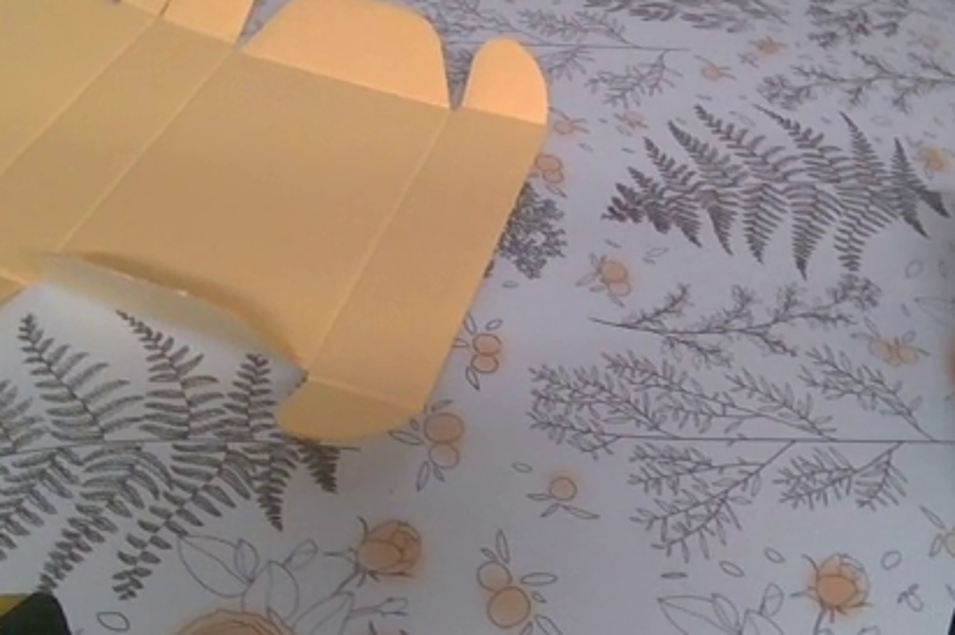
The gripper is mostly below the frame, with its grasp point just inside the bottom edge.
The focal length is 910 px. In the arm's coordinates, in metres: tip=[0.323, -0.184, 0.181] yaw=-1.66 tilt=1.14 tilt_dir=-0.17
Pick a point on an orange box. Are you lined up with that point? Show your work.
Orange box: pixel (137, 140)
Spot straight below the gripper: below the picture
Error right in the picture ≈ -0.115 m
Error up in the picture ≈ 0.240 m
Picture right, in the arm's axes = (cos(yaw), sin(yaw)) = (cos(-1.66), sin(-1.66)) = (-0.089, -0.996)
Picture up, in the arm's axes = (-sin(yaw), cos(yaw)) = (0.996, -0.089)
Move = error right × picture right + error up × picture up = -0.115 × (-0.089, -0.996) + 0.240 × (0.996, -0.089) = (0.249, 0.093) m
Goal = tip + move = (0.323, -0.184) + (0.249, 0.093) = (0.572, -0.091) m
Distance to move = √(0.249² + 0.093²) = 0.266 m
Lined up (within 0.02 m)? 0.266 ≥ 0.02, so no
